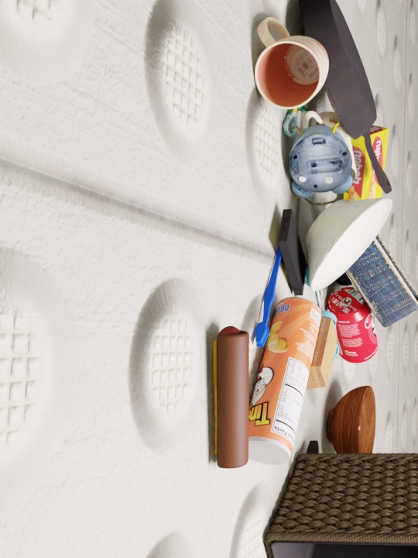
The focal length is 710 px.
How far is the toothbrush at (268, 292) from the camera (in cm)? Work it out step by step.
Edges: (281, 252), (257, 347)
True span across the view: about 12.8 cm
Span in the image = sqrt((281 - 257)^2 + (347 - 252)^2) = 98 px
Distance = focal length * true span / span in the image = 710 * 12.8 / 98 = 92.7 cm
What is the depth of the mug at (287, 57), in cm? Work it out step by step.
Edges: (275, 18), (275, 106)
True span across the view: about 11.2 cm
Span in the image = 106 - 18 = 88 px
Distance = focal length * true span / span in the image = 710 * 11.2 / 88 = 90.4 cm
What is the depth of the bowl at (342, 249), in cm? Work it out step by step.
Edges: (386, 197), (311, 289)
True span across the view: about 17.5 cm
Span in the image = sqrt((386 - 311)^2 + (289 - 197)^2) = 119 px
Distance = focal length * true span / span in the image = 710 * 17.5 / 119 = 104.4 cm
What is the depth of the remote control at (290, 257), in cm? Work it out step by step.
Edges: (282, 211), (301, 295)
True span across the view: about 12.1 cm
Span in the image = sqrt((301 - 282)^2 + (295 - 211)^2) = 86 px
Distance = focal length * true span / span in the image = 710 * 12.1 / 86 = 99.9 cm
